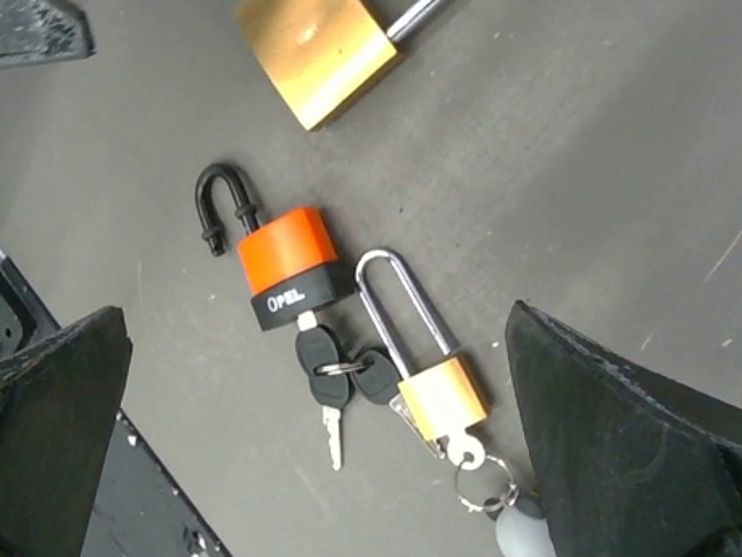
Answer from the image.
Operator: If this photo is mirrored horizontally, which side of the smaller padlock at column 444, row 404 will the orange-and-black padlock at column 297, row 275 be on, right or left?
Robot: right
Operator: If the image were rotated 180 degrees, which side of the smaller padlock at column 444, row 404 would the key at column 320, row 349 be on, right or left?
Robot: right
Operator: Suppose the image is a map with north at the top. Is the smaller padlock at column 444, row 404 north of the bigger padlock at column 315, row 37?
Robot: no
